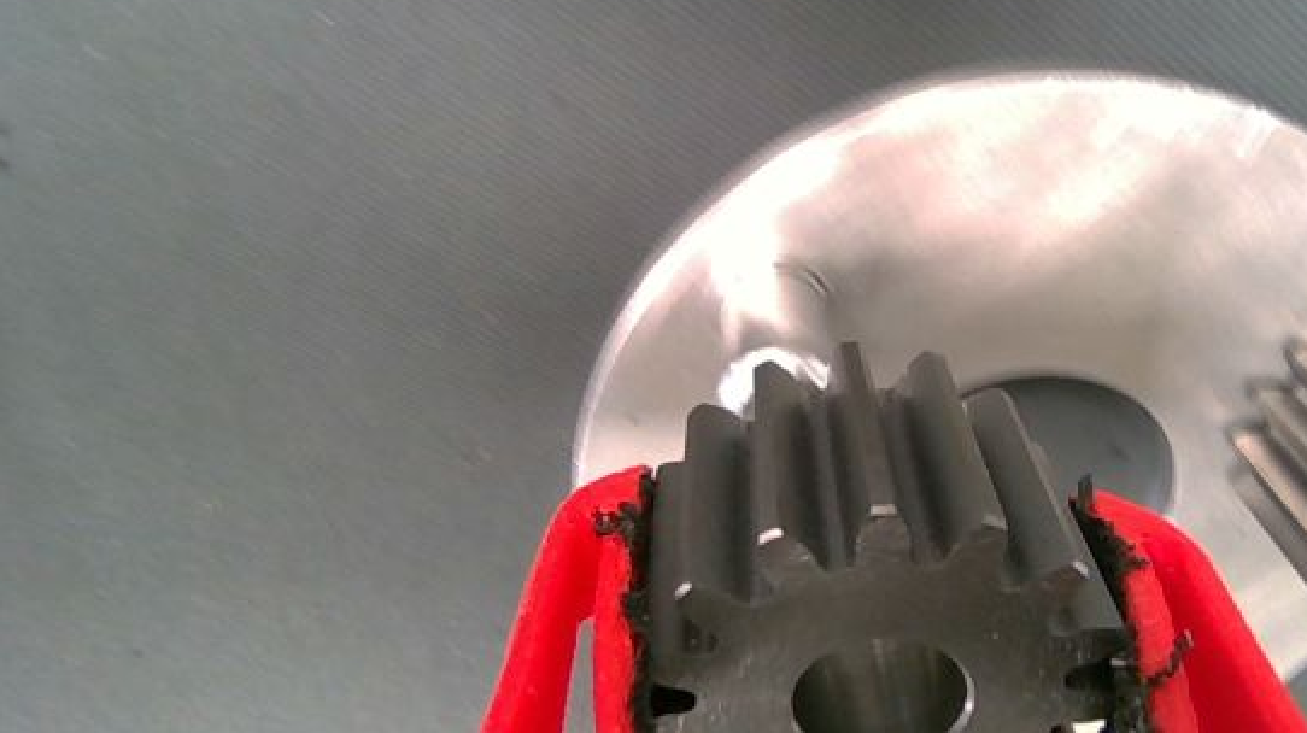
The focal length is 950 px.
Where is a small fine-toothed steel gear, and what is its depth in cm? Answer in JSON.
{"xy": [886, 620], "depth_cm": 7.6}
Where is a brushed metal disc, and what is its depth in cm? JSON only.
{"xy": [1132, 235], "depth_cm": 12.7}
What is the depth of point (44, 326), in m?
0.136
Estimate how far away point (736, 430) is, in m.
0.091
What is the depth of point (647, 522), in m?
0.087
